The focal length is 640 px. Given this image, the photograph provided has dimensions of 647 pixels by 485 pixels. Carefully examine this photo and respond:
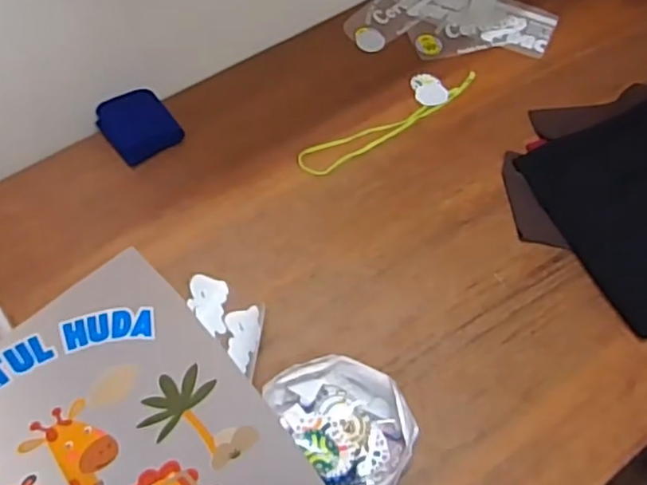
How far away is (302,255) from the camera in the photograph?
97.3 cm

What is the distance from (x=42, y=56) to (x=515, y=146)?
0.786 m

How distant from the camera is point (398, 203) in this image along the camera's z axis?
1.028 metres

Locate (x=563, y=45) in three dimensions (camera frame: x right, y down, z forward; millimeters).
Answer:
(469, -383, 1248)

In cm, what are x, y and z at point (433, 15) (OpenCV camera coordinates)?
(21.9, -45.4, 128.0)

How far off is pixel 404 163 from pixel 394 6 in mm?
407

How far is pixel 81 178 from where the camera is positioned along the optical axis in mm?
1064

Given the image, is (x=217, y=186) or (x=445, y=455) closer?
(x=445, y=455)

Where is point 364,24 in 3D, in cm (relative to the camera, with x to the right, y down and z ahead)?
(8.1, -43.2, 126.8)

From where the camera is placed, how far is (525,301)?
37.34 inches

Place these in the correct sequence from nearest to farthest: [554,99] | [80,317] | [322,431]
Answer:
[80,317]
[322,431]
[554,99]

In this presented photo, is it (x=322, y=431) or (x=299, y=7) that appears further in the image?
(x=299, y=7)

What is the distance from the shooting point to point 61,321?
0.253 metres

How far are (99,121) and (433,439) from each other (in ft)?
2.440

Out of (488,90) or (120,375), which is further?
(488,90)

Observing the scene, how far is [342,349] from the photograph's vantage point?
2.928 feet

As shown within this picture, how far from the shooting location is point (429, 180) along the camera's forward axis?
3.453 feet

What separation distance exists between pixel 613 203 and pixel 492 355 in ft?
1.037

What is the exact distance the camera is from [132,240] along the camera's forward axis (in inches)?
38.96

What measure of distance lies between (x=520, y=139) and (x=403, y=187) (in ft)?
0.774

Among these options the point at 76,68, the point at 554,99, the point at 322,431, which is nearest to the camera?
the point at 322,431

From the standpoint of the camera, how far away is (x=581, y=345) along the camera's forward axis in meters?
0.921

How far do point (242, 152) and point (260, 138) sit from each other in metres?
0.042
